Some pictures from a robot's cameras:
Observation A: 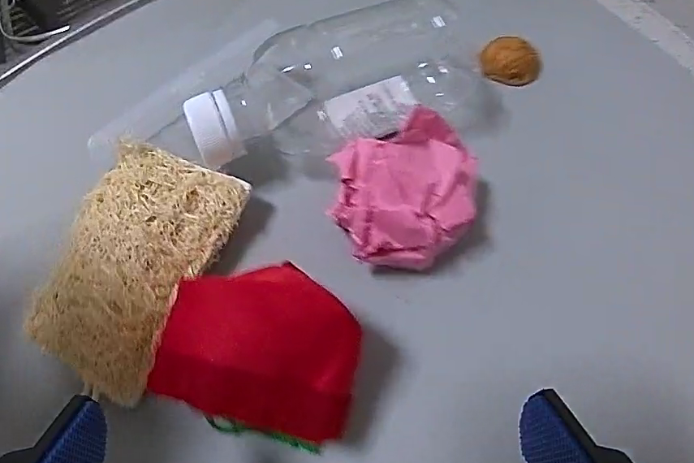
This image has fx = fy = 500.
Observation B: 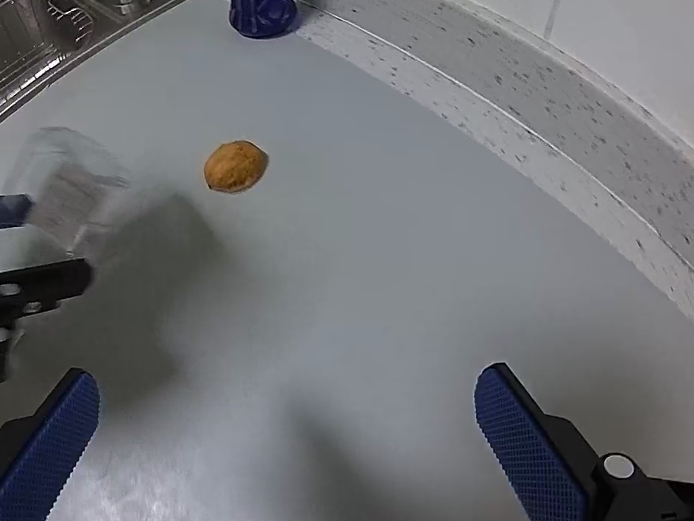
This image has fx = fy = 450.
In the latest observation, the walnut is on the left.
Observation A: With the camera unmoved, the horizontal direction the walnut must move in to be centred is left.
